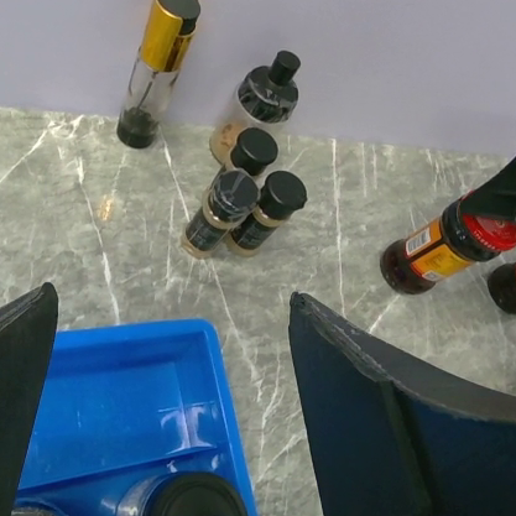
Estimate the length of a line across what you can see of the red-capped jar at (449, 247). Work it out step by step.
Physical size ≈ 5.7 cm
Edges: (436, 220), (460, 270)
Size in the image = √((460 - 436)² + (270 - 220)²) = 55 px
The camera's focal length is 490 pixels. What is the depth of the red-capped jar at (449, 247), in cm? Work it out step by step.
Distance from the camera = focal length × physical size / size in the image = 490 × 5.7 / 55 = 50.8 cm
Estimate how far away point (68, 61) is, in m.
0.466
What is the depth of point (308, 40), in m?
0.487
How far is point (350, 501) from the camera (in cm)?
9.2
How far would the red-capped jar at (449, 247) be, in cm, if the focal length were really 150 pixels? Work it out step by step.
Distance from the camera = focal length × physical size / size in the image = 150 × 5.7 / 55 = 15.5 cm
